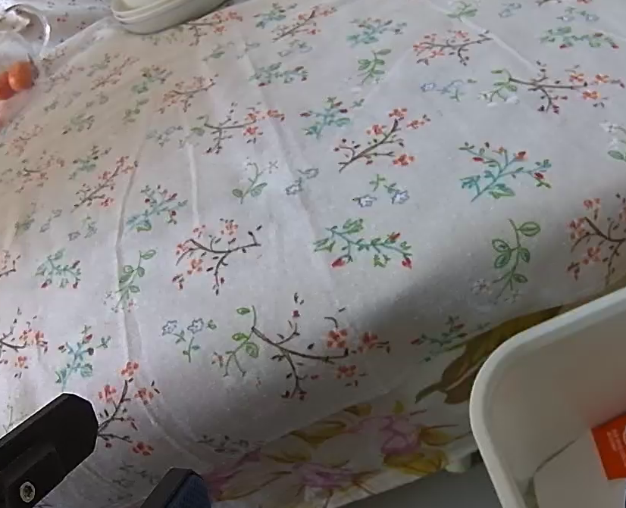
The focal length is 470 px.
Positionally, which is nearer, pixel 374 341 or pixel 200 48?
pixel 374 341

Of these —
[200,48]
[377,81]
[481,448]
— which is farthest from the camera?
[200,48]

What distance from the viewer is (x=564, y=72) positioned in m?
0.284

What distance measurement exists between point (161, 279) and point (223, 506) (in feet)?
0.504

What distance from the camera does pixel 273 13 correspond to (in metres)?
0.450

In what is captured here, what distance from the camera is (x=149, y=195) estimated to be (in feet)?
1.097

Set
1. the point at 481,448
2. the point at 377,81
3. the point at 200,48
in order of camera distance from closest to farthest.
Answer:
the point at 481,448
the point at 377,81
the point at 200,48

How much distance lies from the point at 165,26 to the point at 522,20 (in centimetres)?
37.0

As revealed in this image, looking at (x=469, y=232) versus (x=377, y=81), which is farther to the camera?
(x=377, y=81)

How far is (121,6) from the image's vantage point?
1.641ft

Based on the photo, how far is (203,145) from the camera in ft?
1.140

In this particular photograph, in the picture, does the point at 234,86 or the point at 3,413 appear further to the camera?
the point at 234,86

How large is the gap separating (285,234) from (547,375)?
0.543ft

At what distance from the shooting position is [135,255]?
302mm

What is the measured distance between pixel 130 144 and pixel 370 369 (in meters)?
0.262

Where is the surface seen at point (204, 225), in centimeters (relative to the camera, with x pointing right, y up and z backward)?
(-6.4, 1.7, -29.8)

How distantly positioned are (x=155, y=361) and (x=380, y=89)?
21.6 centimetres

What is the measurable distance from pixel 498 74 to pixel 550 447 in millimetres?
263

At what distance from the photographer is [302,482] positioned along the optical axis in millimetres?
306

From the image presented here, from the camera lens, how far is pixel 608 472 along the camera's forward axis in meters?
0.297

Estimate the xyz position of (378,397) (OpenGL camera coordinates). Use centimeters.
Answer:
(3.4, -7.7, -26.5)

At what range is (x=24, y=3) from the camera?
2.020 ft

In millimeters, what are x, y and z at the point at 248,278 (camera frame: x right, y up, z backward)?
(-34, -12, -269)
